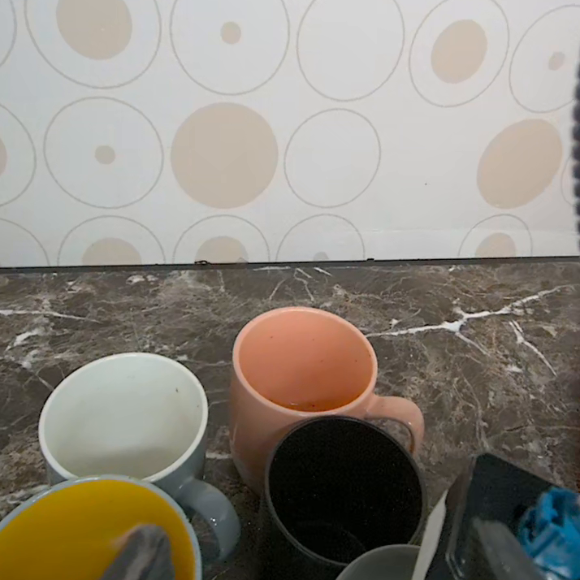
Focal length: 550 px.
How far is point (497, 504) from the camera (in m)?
0.134
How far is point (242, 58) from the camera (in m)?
0.496
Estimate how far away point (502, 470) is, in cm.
14.0
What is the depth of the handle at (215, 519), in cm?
24.4
